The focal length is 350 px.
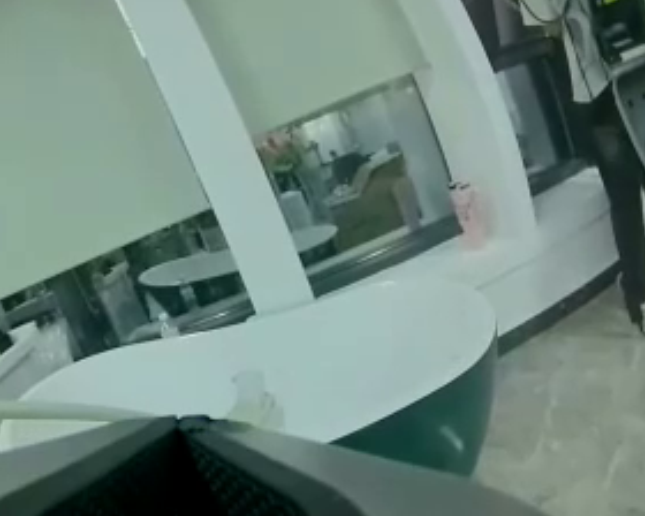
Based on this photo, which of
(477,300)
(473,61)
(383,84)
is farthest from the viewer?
(383,84)

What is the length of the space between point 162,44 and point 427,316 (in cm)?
117.8

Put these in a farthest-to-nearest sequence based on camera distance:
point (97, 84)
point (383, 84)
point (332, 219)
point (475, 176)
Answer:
1. point (332, 219)
2. point (475, 176)
3. point (383, 84)
4. point (97, 84)

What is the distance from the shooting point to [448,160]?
5.025 ft

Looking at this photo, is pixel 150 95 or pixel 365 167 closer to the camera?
pixel 150 95

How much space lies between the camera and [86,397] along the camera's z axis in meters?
0.887

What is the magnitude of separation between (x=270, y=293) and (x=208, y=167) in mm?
469

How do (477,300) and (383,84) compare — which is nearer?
(477,300)

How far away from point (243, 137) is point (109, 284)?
0.940 meters

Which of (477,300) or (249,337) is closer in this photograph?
(477,300)

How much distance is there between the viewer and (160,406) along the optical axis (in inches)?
41.71

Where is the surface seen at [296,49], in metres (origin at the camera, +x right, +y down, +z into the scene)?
(-0.051, -0.750, 1.183)

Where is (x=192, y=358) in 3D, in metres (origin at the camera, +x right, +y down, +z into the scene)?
(-0.414, 0.343, 1.089)

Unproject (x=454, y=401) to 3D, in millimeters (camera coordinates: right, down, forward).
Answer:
(277, 280, 715)

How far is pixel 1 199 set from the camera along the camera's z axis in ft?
3.216

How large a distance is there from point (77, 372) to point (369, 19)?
5.385 feet

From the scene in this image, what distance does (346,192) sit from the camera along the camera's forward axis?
1.561 meters

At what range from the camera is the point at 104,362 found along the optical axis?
38.66 inches

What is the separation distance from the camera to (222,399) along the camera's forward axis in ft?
3.635

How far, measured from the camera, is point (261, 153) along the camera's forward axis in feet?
4.686

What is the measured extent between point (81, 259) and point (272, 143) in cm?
92.8

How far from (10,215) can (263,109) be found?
111.0 centimetres

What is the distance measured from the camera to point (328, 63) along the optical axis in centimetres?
122.1
